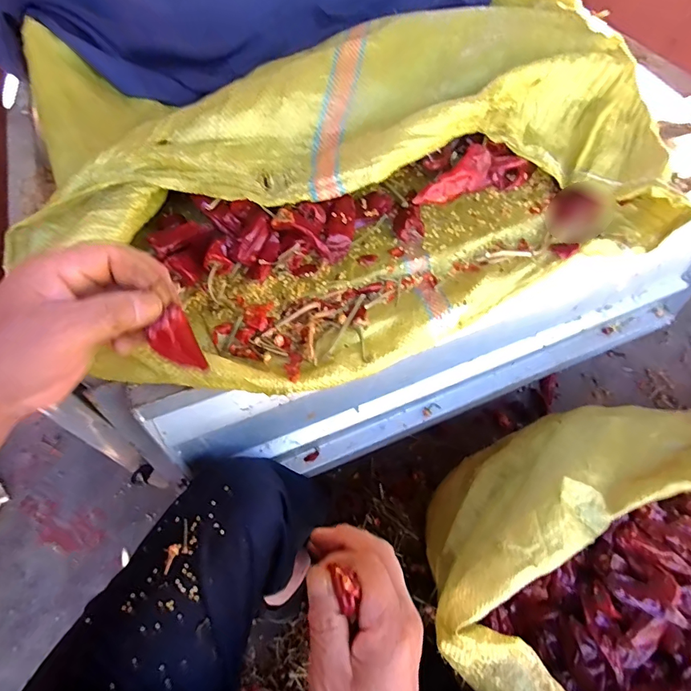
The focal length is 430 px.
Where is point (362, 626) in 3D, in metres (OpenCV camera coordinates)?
(0.010, 0.167, 0.256)

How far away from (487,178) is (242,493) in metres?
0.45

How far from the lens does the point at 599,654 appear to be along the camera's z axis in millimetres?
464

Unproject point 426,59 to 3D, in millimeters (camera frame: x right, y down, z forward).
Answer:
(94, -334, 502)

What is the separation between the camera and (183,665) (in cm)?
39.5

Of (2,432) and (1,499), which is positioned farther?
(1,499)

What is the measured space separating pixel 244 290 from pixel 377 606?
29.9 centimetres

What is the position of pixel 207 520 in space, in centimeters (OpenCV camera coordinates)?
(-13.5, 17.1, 42.3)

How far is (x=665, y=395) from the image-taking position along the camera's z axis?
0.97 m

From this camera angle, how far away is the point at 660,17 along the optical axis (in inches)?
43.04

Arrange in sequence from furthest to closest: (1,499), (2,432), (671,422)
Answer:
(1,499), (671,422), (2,432)

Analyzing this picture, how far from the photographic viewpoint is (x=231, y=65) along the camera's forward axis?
23.46 inches

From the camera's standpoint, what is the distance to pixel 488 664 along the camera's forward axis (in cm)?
38.4

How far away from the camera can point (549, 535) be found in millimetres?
449

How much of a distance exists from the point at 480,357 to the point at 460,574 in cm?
30.3

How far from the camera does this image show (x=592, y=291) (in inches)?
24.99

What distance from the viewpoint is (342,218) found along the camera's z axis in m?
0.47

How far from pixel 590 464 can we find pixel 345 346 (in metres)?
0.35

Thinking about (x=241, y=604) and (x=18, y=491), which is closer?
(x=241, y=604)

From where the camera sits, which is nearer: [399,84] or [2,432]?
[2,432]

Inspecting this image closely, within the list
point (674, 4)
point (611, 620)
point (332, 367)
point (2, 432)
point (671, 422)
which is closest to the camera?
point (2, 432)

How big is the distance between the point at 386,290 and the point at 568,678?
18.18 inches

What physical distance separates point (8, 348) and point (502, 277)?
0.43 m
